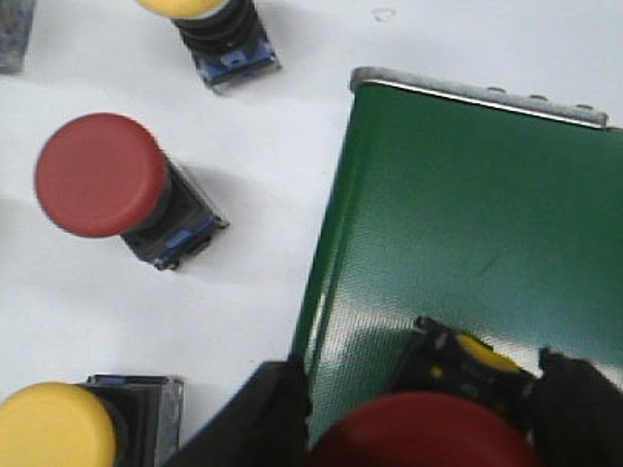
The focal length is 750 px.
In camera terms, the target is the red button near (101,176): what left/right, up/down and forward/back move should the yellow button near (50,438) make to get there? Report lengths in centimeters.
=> right: 0.9, up: 7.4, forward: 1.1
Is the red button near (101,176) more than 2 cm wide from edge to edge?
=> yes
